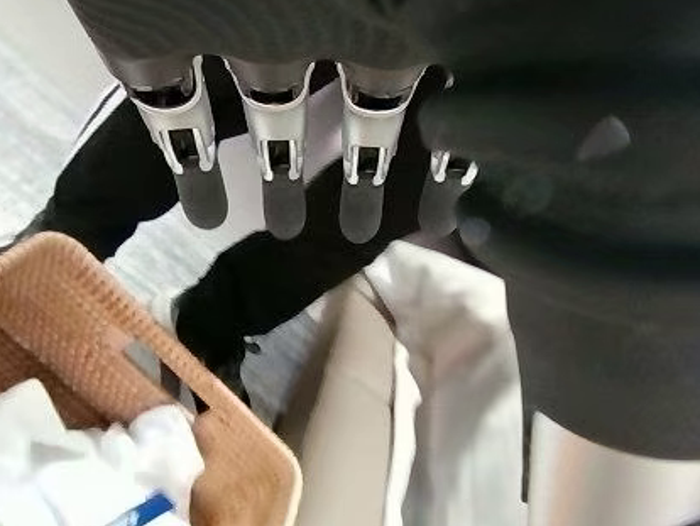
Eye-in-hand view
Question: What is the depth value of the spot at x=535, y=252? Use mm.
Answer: 61 millimetres

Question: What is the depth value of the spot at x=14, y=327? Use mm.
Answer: 383 millimetres

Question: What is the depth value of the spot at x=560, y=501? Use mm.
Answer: 72 millimetres

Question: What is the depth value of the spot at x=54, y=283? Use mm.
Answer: 369 millimetres

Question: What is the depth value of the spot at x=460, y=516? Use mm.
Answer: 424 millimetres

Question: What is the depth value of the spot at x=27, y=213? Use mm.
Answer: 681 millimetres

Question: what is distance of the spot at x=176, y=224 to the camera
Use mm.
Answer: 909 millimetres

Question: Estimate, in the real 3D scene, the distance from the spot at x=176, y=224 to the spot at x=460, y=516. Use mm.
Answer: 684 millimetres

